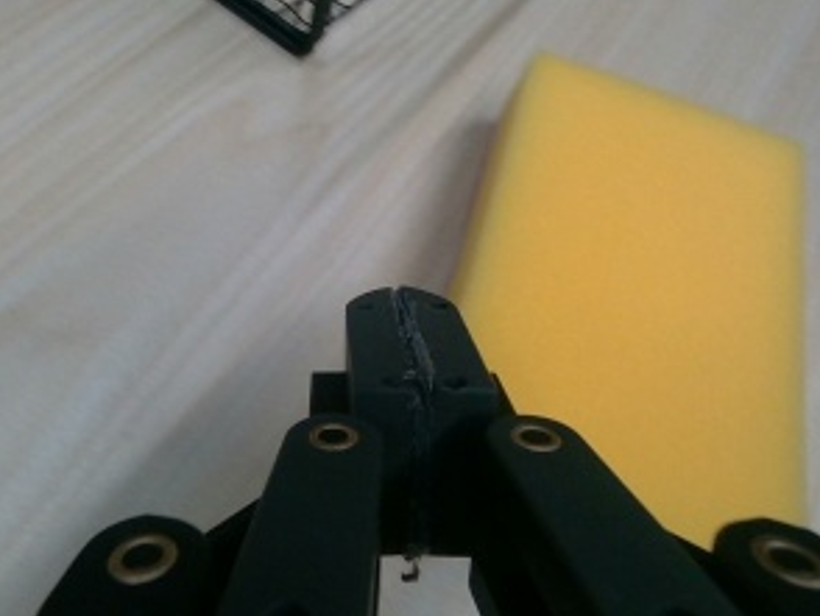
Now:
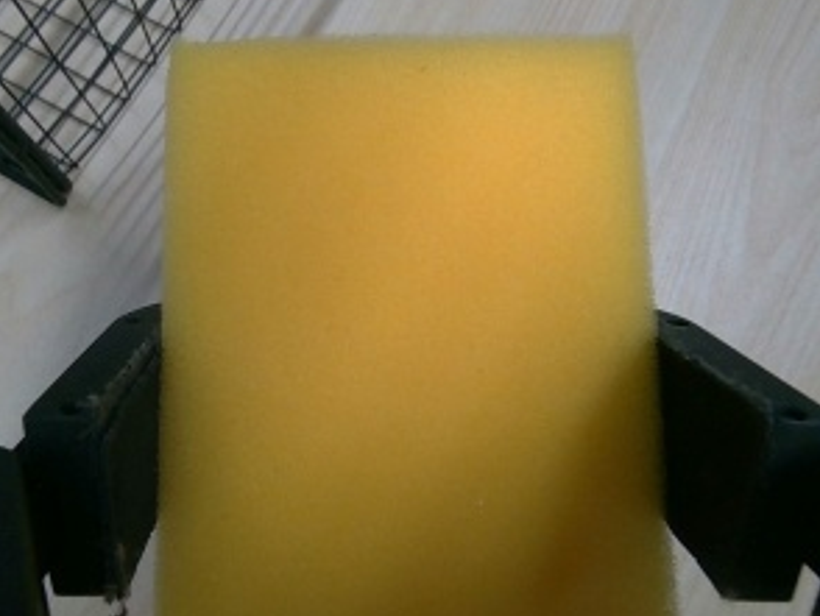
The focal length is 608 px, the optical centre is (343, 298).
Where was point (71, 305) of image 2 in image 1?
[300, 141]
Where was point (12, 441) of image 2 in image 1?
[222, 249]
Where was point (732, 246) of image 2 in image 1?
out of view
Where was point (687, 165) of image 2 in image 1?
out of view
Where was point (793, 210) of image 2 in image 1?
out of view
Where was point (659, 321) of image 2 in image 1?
on the gripper
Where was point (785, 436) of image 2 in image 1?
on the gripper
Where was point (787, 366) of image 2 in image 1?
out of view
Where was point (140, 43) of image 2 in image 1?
out of view
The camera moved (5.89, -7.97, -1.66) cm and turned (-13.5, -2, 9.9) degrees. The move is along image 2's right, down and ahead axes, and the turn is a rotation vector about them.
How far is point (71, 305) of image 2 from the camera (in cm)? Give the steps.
Same point in image 1: (300, 141)
Lens distortion: small
Corrected for the turn = (300, 141) rotated by (13.5, 2, -9.9) degrees = (276, -14)
Disparity in y = -14 − 305 = -319 px
Pixels from centre = -14 − 298 = -312 px
Depth = (focal length × move down − pixels from centre × move ahead) ÷ disparity = (608 × (-7.97) − (-312) × (-1.66)) ÷ (-319) = (-4845.76 − 517.92) ÷ (-319) = -5363.68 ÷ (-319) = 16.8 cm
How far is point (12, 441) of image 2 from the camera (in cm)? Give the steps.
Same point in image 1: (222, 249)
Lens distortion: small
Corrected for the turn = (222, 249) rotated by (13.5, 2, -9.9) degrees = (220, 122)
Disparity in y = 122 − 441 = -319 px
Pixels from centre = 122 − 298 = -176 px
Depth = (focal length × move down − pixels from centre × move ahead) ÷ disparity = (608 × (-7.97) − (-176) × (-1.66)) ÷ (-319) = (-4845.76 − 292.16) ÷ (-319) = -5137.92 ÷ (-319) = 16.1 cm
